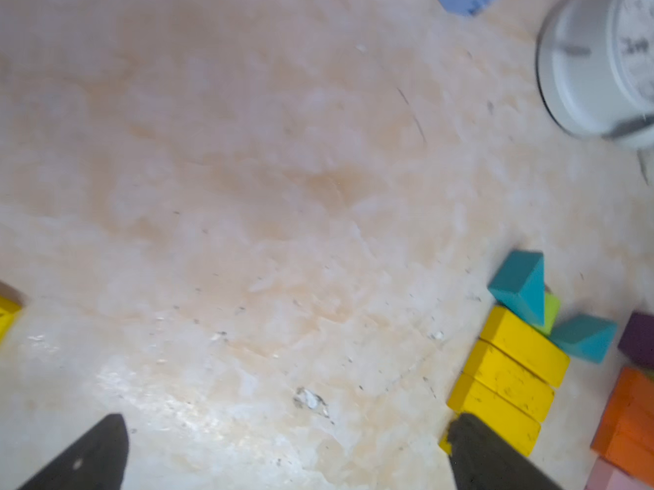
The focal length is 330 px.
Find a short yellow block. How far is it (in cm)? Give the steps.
Location: (494, 368)
Edges: (500, 396), (520, 365)
Size in pixels = √((520 − 500)² + (396 − 365)²) = 37 px
Real size ≈ 3.0 cm
Distance = focal length × real size ÷ size in pixels = 330 × 3.0 ÷ 37 = 26.8 cm
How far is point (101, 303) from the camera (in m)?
0.21
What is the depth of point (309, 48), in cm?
23.7
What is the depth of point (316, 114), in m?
0.24
